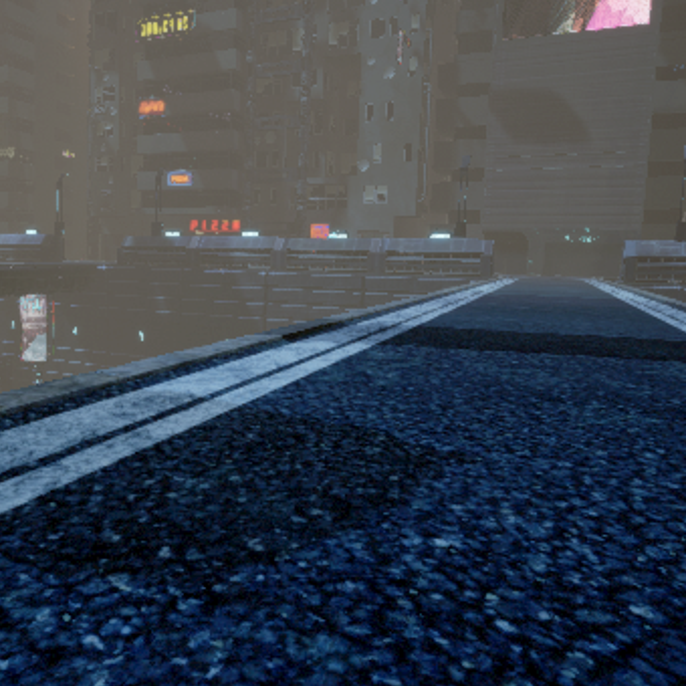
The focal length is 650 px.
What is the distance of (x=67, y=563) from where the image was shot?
1.46 metres

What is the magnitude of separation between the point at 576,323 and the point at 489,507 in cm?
724

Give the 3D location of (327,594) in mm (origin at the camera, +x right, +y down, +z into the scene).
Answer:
(-46, 556, 1467)

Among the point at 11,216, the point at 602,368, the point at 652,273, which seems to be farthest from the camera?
the point at 11,216

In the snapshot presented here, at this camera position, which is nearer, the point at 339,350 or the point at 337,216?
the point at 339,350

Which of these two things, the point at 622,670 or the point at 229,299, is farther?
the point at 229,299

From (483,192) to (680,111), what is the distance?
12609 millimetres

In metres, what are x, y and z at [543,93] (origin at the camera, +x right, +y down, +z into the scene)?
(12.44, -16.14, 44.38)

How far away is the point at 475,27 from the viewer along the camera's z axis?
157ft

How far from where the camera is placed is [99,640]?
1.19 meters

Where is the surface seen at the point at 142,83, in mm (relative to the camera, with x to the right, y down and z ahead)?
(-17732, -22824, 53818)

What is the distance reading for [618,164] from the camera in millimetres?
43774

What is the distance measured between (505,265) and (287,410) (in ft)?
149

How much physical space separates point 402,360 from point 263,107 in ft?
165

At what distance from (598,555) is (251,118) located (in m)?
51.4

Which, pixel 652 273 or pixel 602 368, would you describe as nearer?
pixel 602 368

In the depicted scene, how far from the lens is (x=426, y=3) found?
47.0 m

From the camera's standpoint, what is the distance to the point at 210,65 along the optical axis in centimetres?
4871

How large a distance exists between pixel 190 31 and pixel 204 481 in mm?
54099

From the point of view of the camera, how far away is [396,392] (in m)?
3.77

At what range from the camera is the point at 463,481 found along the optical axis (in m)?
2.32

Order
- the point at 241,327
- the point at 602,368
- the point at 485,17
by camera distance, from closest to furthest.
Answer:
the point at 602,368 < the point at 241,327 < the point at 485,17

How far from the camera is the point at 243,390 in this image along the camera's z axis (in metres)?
3.55
